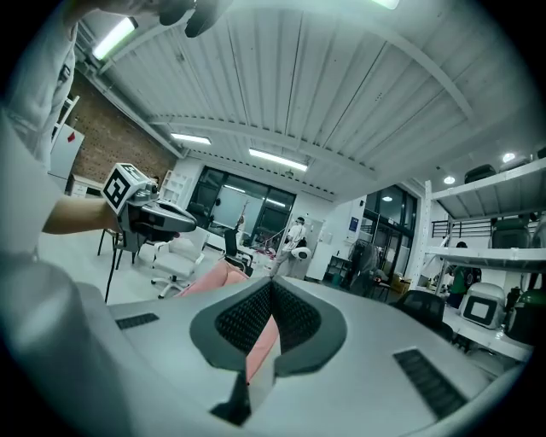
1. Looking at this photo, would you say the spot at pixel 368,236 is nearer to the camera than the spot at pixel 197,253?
No.
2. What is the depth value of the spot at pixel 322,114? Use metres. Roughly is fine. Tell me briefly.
Roughly 1.4 metres from the viewpoint.
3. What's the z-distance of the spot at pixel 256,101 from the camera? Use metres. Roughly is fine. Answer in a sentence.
The camera is 1.5 metres from the spot at pixel 256,101.
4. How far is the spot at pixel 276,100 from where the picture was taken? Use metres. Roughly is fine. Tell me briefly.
1.4 metres, roughly.
